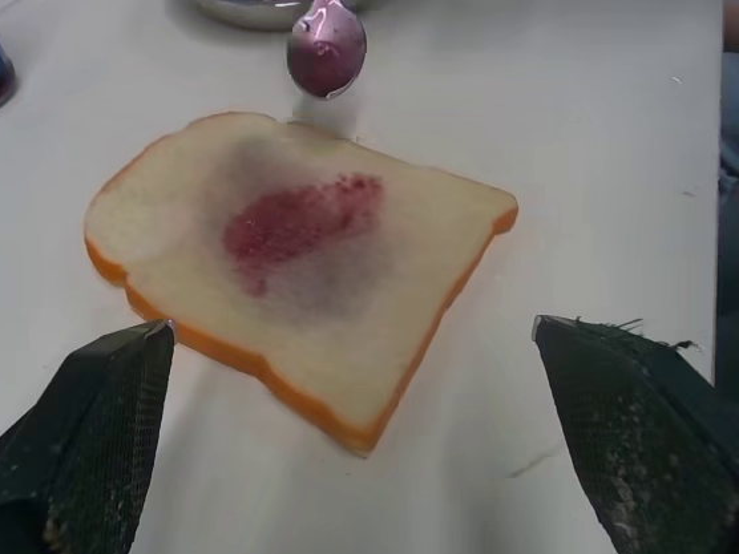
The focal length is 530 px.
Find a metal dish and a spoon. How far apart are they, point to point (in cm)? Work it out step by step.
Metal dish: pixel (235, 7), depth ≈ 27.0 cm
Spoon: pixel (327, 47), depth ≈ 19.3 cm
Gap in the image plane ≈ 7.3 cm
Depth gap = 27.0 - 19.3 = 7.7 cm
Straight-line distance = √(gap in the image plane² + depth gap²) = √(7.3² + 7.7²) = 10.6 cm
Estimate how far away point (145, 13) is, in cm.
30.8
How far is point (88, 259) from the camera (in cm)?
19.1
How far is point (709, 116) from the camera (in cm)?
22.3
